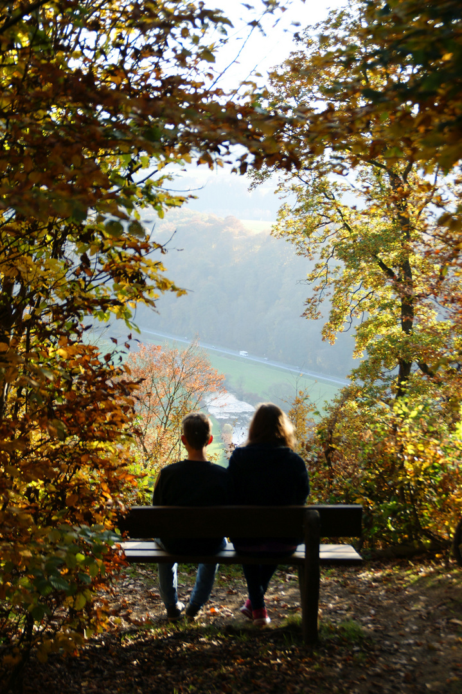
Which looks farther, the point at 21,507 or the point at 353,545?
the point at 353,545

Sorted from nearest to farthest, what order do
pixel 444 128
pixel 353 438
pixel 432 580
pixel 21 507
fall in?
pixel 444 128
pixel 21 507
pixel 432 580
pixel 353 438

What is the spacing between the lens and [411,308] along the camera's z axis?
12.2m

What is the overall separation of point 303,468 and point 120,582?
2.49 metres

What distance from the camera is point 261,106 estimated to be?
6.17ft

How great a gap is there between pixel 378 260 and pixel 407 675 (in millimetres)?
10586

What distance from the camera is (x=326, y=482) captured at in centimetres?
627

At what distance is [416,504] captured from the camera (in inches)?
188

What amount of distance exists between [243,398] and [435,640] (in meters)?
57.8

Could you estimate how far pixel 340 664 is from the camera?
8.07 ft

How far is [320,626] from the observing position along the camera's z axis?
2992mm

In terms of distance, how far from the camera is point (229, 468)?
114 inches

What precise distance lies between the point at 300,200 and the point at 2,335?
11613 mm

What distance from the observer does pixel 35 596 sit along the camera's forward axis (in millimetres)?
1772

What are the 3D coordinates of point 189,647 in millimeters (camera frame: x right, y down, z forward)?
(-227, 1635, 2727)

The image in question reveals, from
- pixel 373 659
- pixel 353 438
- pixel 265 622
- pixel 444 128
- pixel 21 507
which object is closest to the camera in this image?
pixel 444 128

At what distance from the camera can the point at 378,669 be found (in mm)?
2422

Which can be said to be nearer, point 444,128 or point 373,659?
point 444,128

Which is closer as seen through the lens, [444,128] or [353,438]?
[444,128]

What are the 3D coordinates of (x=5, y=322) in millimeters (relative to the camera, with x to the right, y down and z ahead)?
(-1044, -115, 2318)

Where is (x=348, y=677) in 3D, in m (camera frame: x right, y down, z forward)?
(0.55, 1.55, 2.35)

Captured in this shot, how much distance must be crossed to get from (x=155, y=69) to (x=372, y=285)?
1144 cm

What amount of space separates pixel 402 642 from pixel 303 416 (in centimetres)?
1450
